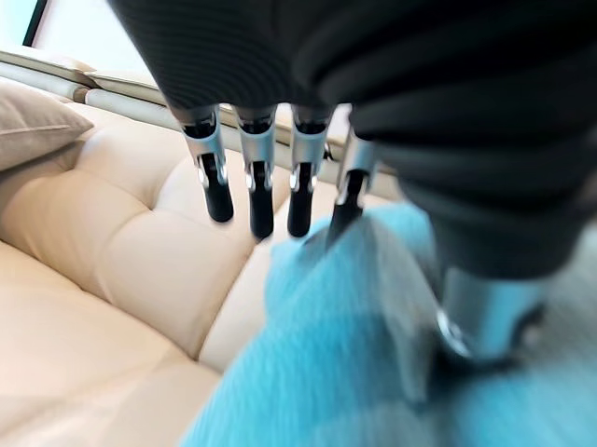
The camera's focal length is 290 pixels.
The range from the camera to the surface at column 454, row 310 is 8.5 centimeters.
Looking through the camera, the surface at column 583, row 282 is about 8.5 centimeters away.
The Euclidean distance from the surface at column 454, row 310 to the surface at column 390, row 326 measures 2.2 centimeters.
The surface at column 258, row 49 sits 6.9 centimeters from the camera.
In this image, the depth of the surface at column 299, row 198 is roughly 18.2 centimeters.
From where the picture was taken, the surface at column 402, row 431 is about 7.6 centimeters away.
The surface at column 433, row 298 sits 9.1 centimeters from the camera.
